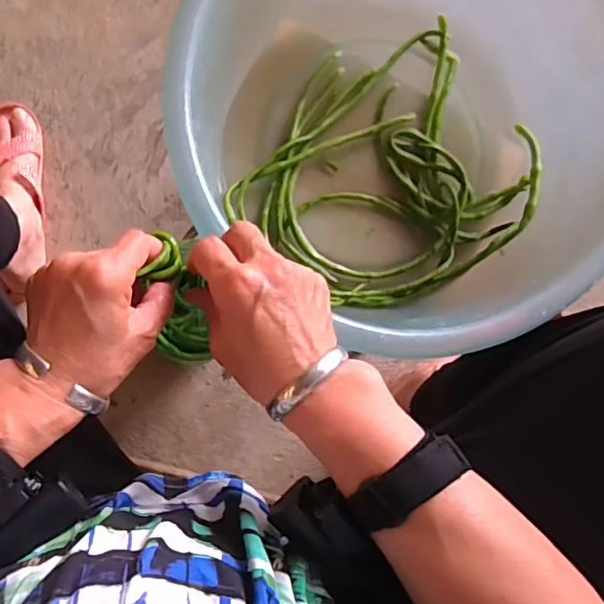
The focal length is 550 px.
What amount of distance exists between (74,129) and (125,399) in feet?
1.159

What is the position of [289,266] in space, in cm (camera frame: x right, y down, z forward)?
(-1.0, -1.8, 32.3)

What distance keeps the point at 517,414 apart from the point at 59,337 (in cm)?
32.0

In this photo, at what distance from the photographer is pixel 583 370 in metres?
0.397

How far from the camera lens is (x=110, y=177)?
2.311 ft

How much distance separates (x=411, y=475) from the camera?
11.40 inches

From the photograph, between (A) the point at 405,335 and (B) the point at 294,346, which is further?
(A) the point at 405,335

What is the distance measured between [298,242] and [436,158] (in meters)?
0.145

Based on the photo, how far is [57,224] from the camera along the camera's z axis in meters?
0.683

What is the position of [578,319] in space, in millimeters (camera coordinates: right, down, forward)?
(182, 17, 419)

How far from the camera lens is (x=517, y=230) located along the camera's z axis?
0.512m

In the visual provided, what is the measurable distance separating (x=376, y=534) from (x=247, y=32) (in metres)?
0.399

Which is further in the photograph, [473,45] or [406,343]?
[473,45]

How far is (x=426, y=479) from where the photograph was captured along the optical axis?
0.953ft

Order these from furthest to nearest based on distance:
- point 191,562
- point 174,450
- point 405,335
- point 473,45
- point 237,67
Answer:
point 174,450, point 473,45, point 237,67, point 405,335, point 191,562

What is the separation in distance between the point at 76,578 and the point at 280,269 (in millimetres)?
200

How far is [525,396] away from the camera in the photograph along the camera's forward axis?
1.364 ft

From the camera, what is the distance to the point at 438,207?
0.523 meters

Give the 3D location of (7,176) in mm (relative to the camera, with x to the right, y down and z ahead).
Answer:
(-343, -144, 610)

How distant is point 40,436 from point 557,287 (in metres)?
0.363

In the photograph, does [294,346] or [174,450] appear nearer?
[294,346]

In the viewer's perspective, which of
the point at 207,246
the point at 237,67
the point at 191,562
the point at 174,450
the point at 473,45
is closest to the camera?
the point at 191,562

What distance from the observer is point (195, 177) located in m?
0.382
